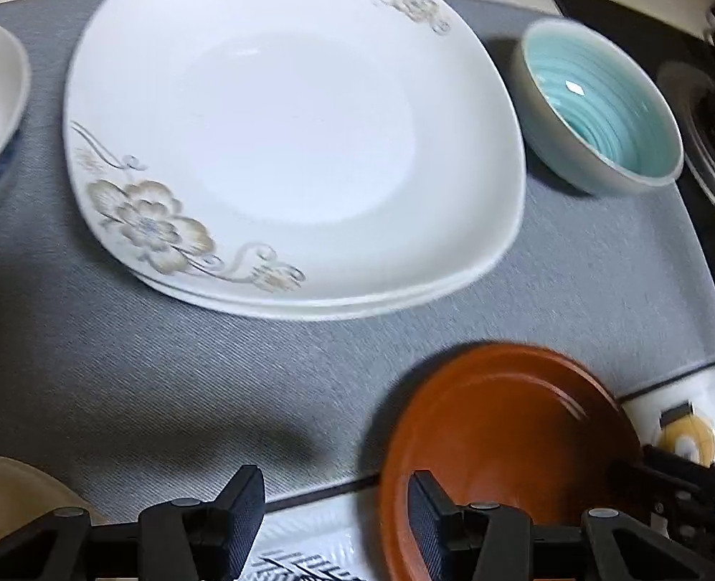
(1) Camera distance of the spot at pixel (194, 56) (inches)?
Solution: 9.3 inches
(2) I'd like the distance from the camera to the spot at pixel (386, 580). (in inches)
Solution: 7.2 inches
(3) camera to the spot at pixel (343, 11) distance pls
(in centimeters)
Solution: 25.4 centimeters
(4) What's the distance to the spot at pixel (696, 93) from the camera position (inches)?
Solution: 15.6 inches
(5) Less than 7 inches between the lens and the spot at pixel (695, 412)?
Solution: nope
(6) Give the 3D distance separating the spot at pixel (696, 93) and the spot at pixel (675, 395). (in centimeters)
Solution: 30.4 centimeters
